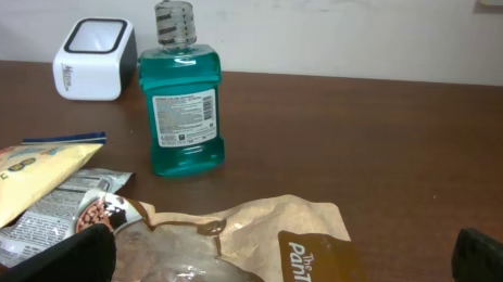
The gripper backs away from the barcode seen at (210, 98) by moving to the right.
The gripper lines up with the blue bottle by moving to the left.
